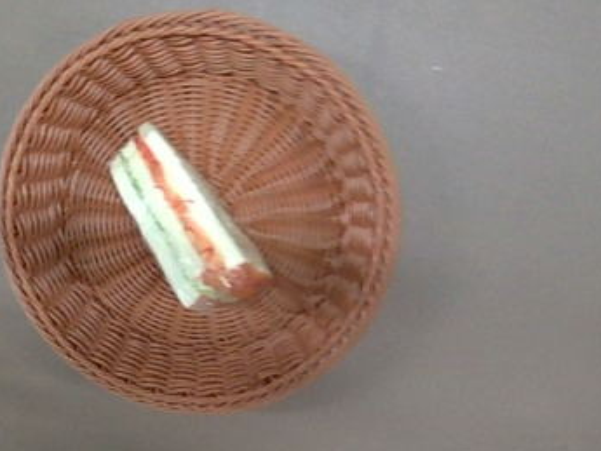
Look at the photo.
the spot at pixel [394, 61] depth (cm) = 53.3
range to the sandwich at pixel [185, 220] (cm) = 44.6
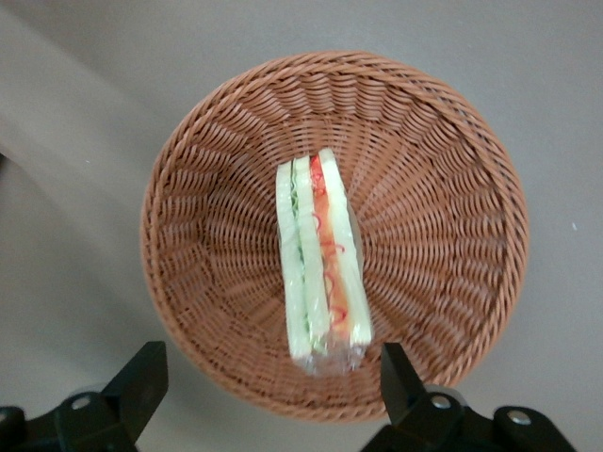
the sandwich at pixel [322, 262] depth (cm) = 23.5
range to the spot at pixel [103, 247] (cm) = 35.0
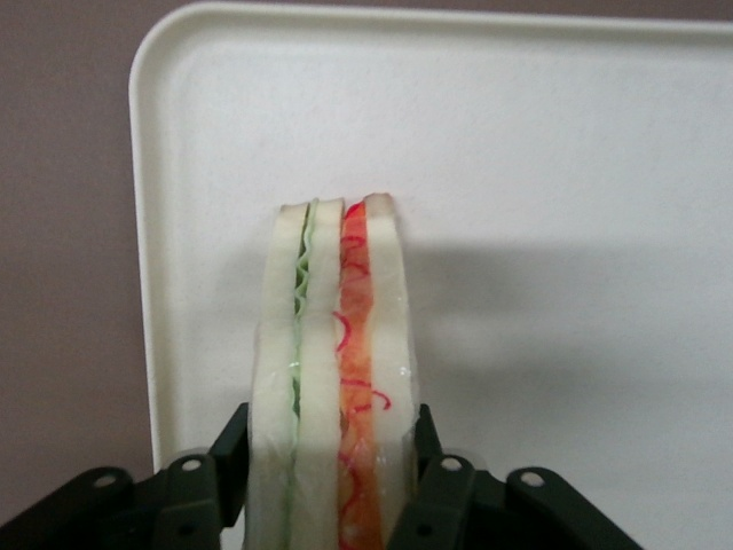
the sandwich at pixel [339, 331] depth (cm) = 13.6
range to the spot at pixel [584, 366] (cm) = 20.3
